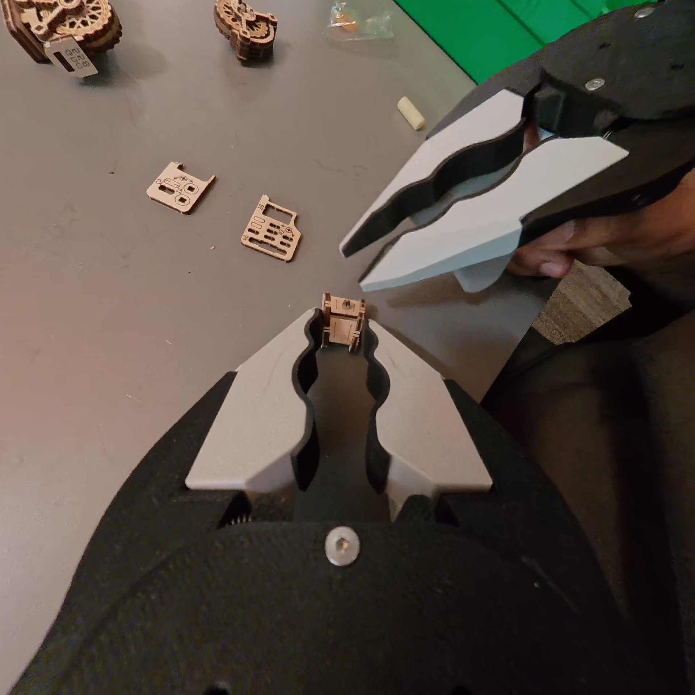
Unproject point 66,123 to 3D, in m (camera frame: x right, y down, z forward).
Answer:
(-0.147, -0.117, 0.152)

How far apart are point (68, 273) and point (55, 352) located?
1.45 inches

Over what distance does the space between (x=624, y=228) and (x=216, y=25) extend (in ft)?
0.909

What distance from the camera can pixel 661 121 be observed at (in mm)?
100

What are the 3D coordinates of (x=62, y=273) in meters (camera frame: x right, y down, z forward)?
(-0.127, -0.033, 0.129)

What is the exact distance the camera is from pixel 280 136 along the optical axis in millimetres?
194

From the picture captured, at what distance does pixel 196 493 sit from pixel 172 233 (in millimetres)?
139

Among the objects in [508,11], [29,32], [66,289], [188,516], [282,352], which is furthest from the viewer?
[508,11]

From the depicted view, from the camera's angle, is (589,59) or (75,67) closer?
(589,59)

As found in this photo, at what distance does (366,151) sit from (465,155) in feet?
0.359

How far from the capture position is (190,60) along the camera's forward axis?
191 mm

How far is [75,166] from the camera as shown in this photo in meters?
0.147

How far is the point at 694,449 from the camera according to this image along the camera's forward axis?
115mm

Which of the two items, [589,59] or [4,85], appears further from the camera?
[4,85]

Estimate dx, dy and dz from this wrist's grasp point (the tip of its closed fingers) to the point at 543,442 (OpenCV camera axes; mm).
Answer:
(107, 66, 6)

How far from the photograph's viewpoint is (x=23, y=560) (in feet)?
0.321

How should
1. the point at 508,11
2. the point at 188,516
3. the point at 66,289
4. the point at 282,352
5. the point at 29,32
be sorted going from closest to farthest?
the point at 188,516, the point at 282,352, the point at 66,289, the point at 29,32, the point at 508,11

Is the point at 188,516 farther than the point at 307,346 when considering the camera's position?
No

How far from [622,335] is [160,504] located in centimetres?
28.9

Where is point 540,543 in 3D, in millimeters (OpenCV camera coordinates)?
(36, 37, 54)

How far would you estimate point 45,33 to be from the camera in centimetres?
14.5

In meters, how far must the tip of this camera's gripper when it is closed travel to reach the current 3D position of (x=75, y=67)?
0.196

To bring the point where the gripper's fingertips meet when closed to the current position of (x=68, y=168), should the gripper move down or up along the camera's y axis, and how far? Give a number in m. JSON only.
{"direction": "up", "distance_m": 0.075}

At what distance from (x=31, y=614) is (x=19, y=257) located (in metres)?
0.135

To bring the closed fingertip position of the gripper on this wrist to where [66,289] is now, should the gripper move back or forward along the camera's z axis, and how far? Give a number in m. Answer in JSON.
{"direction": "back", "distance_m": 0.025}

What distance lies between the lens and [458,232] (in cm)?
11.3

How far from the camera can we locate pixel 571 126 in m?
0.124
